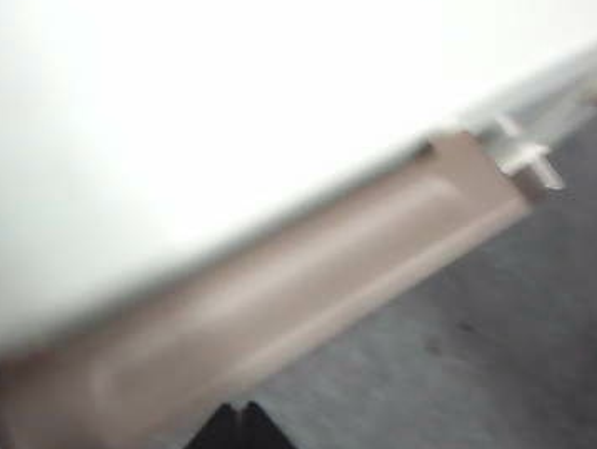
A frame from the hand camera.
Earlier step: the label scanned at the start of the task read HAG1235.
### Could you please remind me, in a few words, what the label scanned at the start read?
It read HAG1235.

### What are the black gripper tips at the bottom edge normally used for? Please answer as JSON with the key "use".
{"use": "grasping objects"}

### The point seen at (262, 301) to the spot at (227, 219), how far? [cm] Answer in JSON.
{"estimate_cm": 1.9}

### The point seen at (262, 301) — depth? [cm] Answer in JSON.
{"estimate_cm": 16.2}

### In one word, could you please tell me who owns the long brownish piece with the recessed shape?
Unknown

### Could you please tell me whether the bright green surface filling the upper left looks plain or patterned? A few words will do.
It's white, not green, and looks plain.

